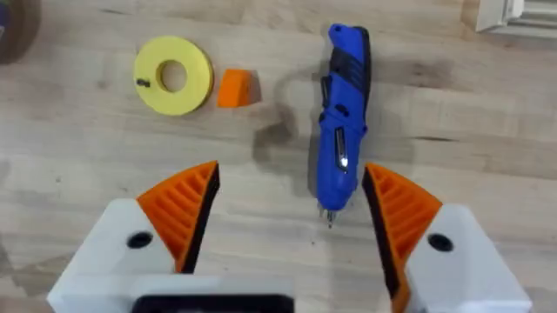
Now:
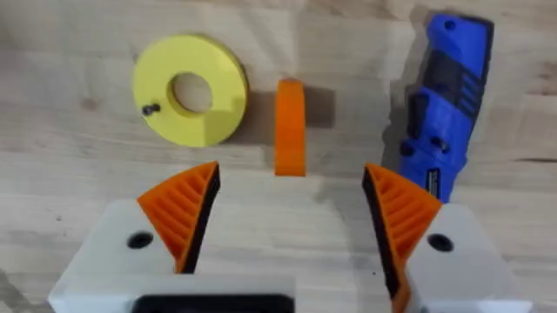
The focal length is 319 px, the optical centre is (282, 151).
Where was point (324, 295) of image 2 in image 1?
[272, 265]
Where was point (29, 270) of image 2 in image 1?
[21, 231]
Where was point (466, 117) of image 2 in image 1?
[358, 91]
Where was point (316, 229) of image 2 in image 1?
[263, 196]
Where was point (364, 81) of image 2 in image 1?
[293, 73]
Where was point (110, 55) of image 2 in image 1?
[121, 50]
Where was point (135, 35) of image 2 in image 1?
[140, 37]
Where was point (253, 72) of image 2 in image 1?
[217, 64]
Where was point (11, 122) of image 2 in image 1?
[43, 96]
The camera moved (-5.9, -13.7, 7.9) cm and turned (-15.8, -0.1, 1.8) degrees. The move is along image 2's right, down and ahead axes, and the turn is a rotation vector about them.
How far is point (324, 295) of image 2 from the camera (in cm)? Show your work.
In image 1: (272, 265)
Lens distortion: small
Corrected for the turn = (272, 265) rotated by (15.8, 0.1, -1.8) degrees = (275, 173)
Disparity in y = 173 - 295 = -122 px
Pixels from centre = 173 - 151 = 22 px
Depth = (focal length × move down - pixels from centre × move ahead) / disparity = (319 × (-13.7) - 22 × 7.9) / (-122) = (-4370.3 - 173.8) / (-122) = -4544.1 / (-122) = 37.2 cm
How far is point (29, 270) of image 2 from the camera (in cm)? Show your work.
In image 1: (21, 231)
Lens distortion: small
Corrected for the turn = (21, 231) rotated by (15.8, 0.1, -1.8) degrees = (32, 149)
Disparity in y = 149 - 270 = -121 px
Pixels from centre = 149 - 151 = -2 px
Depth = (focal length × move down - pixels from centre × move ahead) / disparity = (319 × (-13.7) - (-2) × 7.9) / (-121) = (-4370.3 - (-15.8)) / (-121) = -4354.5 / (-121) = 36.0 cm
